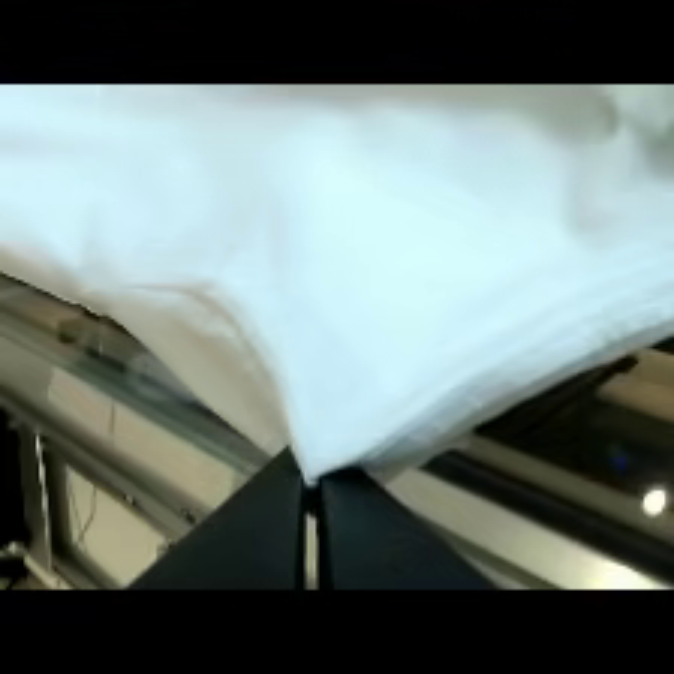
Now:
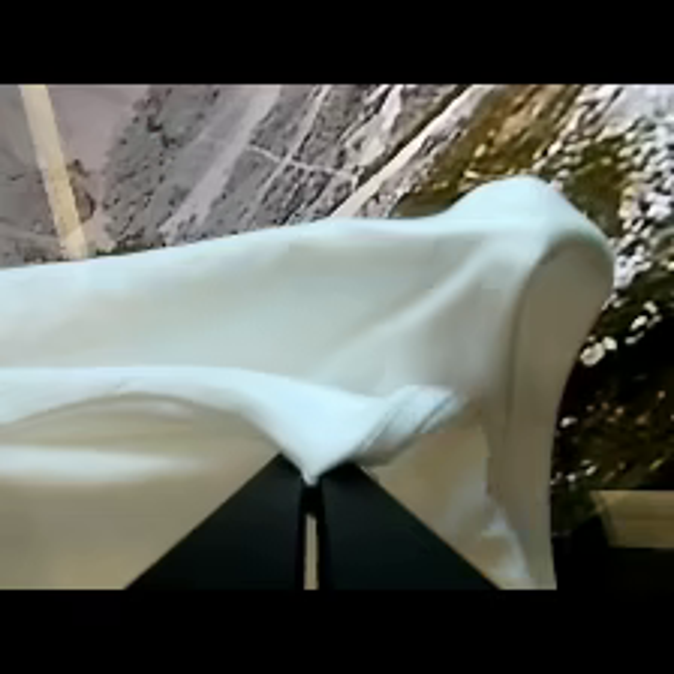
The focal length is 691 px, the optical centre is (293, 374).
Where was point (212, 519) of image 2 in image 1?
on the gripper
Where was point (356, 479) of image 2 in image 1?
on the gripper
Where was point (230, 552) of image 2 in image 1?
on the gripper
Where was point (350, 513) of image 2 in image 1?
on the gripper
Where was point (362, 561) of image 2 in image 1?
on the gripper
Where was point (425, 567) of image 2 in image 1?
on the gripper
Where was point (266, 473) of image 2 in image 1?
on the gripper
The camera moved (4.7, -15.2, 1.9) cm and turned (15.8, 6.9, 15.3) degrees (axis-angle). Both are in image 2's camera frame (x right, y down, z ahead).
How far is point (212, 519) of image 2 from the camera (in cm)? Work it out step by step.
In image 1: it moves with the camera, so can't triangulate
Depth by eye: about 12.7 cm
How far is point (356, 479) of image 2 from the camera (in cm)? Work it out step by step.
In image 1: it moves with the camera, so can't triangulate
Depth by eye: about 13.6 cm
